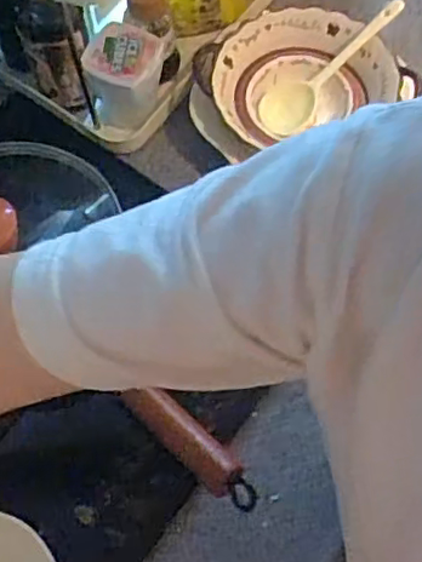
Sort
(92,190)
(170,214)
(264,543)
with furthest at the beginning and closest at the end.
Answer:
1. (92,190)
2. (264,543)
3. (170,214)

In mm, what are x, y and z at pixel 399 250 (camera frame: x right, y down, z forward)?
(61, -10, 233)

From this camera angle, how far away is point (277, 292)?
0.255 metres

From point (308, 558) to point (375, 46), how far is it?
44.1cm

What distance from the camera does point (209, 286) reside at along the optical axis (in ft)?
0.854

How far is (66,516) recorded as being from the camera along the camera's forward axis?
0.545m

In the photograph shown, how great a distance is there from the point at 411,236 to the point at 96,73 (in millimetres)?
441

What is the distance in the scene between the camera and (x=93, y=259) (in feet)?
0.918

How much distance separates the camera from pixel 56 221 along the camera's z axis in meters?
0.614

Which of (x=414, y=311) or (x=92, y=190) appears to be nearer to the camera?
(x=414, y=311)

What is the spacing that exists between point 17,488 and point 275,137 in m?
0.359

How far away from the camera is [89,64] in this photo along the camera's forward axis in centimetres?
60.7

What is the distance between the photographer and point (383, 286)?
9.34 inches

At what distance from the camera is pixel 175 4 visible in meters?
0.661

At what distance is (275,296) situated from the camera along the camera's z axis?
10.09 inches

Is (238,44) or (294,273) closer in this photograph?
(294,273)

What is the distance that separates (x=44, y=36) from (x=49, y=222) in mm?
156

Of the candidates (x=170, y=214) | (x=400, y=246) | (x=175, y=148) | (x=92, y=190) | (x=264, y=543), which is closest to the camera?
(x=400, y=246)

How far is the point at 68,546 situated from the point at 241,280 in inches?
14.38

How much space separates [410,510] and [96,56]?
1.513 feet

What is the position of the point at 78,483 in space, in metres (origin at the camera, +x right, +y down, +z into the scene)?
(-0.101, 0.154, 0.550)

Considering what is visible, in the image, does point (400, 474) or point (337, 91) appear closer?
point (400, 474)

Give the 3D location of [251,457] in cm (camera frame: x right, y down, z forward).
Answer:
(3.1, 13.5, 55.9)
